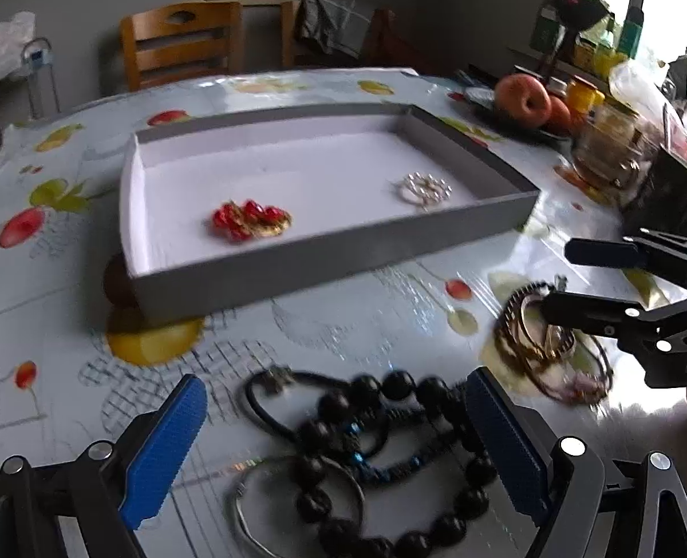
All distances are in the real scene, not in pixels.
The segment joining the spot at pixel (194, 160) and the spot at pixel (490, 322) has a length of 27.3 centimetres.
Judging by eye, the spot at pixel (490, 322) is 19.6 centimetres from the camera.
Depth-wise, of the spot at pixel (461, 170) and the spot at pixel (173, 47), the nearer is the spot at pixel (461, 170).
